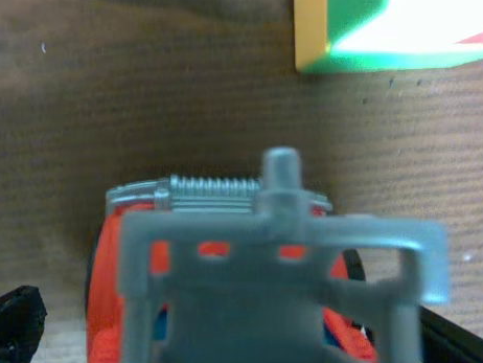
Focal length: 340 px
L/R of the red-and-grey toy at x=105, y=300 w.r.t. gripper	Left
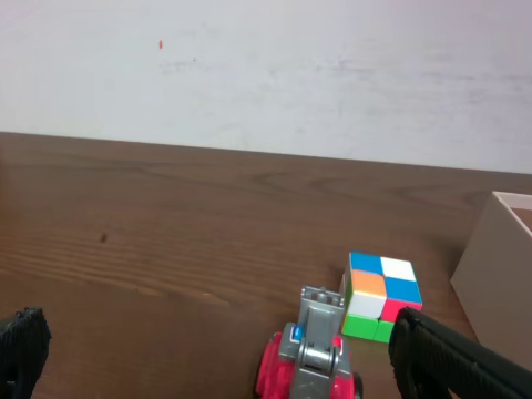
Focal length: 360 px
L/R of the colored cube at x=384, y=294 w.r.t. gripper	Right
